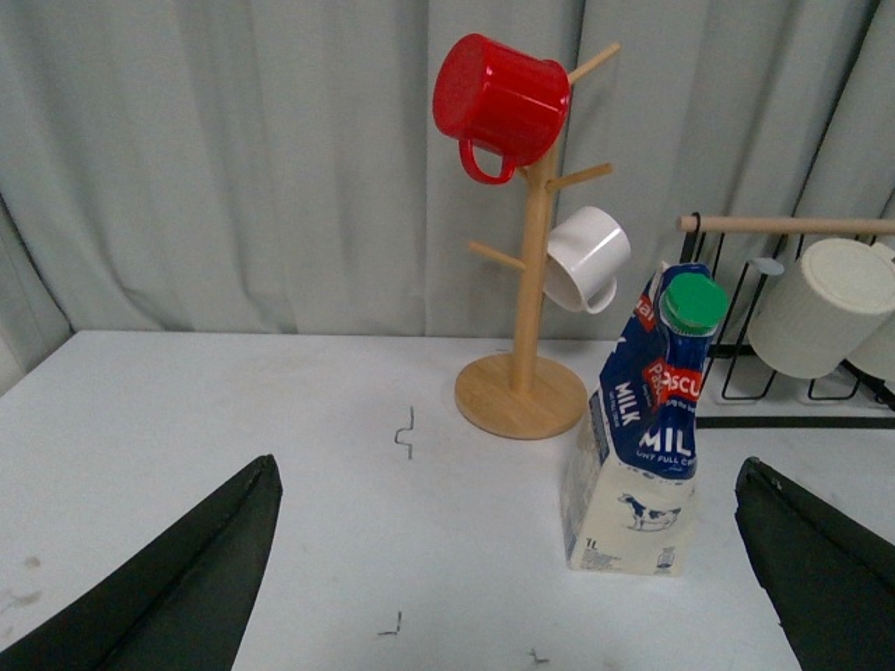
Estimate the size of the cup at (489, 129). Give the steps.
Physical size ~ 8.2 cm
Endpoints: (473, 176), (518, 51)
Size in pixels = sqrt((518 - 473)**2 + (176 - 51)**2) = 133 px
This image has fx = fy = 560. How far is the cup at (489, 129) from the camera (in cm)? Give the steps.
Depth = focal length * physical size / size in pixels = 560 * 8.2 / 133 = 34.5 cm
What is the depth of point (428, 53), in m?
0.44
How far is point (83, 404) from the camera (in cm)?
52.5
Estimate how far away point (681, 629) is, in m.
0.34
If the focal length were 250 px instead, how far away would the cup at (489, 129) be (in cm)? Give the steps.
Depth = focal length * physical size / size in pixels = 250 * 8.2 / 133 = 15.4 cm
